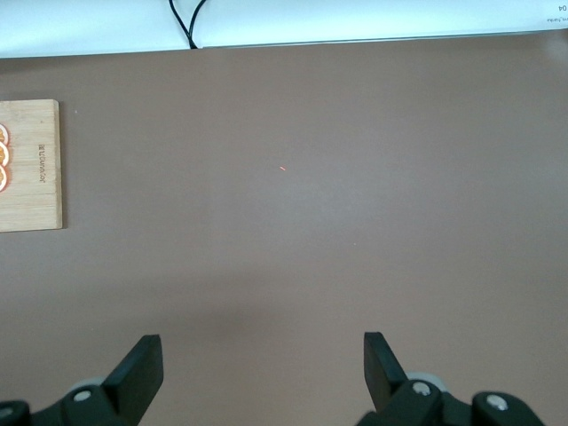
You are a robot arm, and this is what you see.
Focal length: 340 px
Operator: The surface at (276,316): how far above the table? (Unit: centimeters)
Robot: 0
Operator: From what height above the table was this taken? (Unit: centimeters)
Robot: 64
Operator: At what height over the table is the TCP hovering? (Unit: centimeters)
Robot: 48
